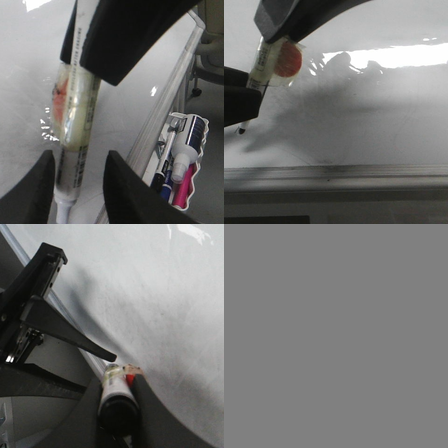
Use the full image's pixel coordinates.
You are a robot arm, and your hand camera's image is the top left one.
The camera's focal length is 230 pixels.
the bottle @ (189,139) offset from the jaw tips along pointing direction - 26 centimeters
the bottle @ (189,139) lateral offset from the fingertips - 19 centimeters right
